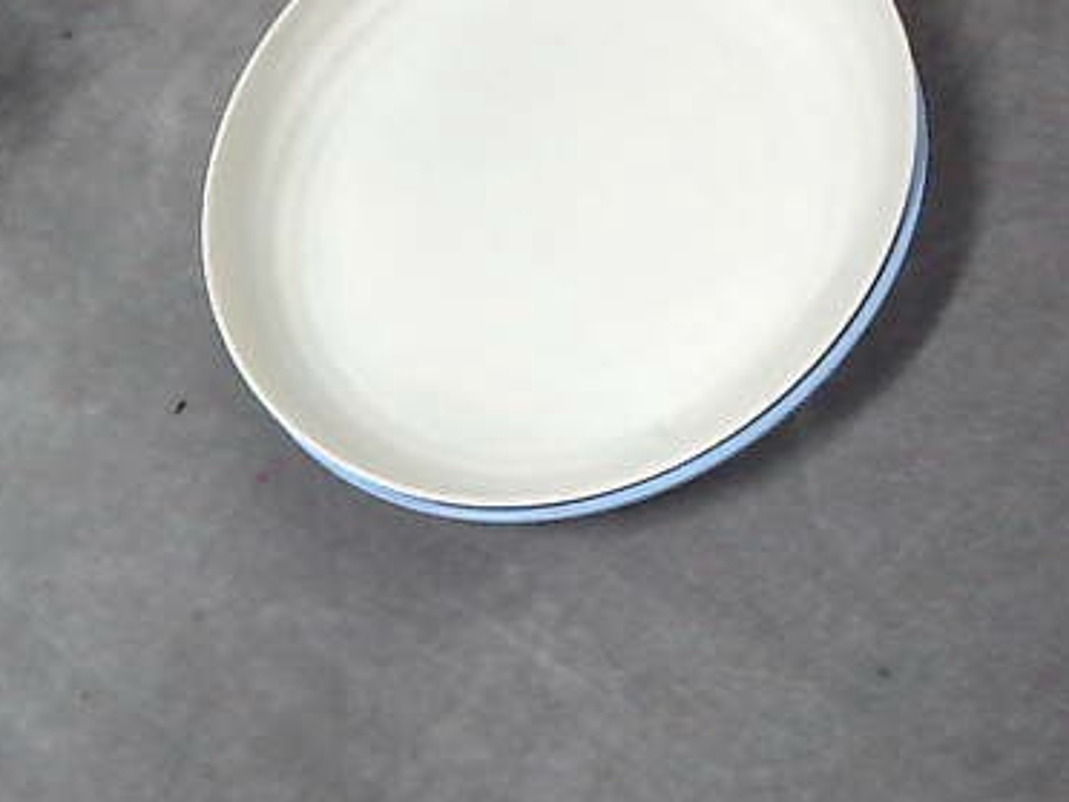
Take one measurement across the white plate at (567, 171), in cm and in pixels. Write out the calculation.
True size ≈ 20.5 cm
Edge pixels: (205, 201), (915, 201)
Apparent size = 915 - 205 = 710 px
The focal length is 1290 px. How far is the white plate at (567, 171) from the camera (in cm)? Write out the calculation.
Distance from the camera = focal length * true size / apparent size = 1290 * 20.5 / 710 = 37.2 cm
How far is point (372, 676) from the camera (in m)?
0.37
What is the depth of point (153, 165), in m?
0.47
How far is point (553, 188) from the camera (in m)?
0.39
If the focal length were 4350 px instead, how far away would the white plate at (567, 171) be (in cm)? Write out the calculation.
Distance from the camera = focal length * true size / apparent size = 4350 * 20.5 / 710 = 125.6 cm
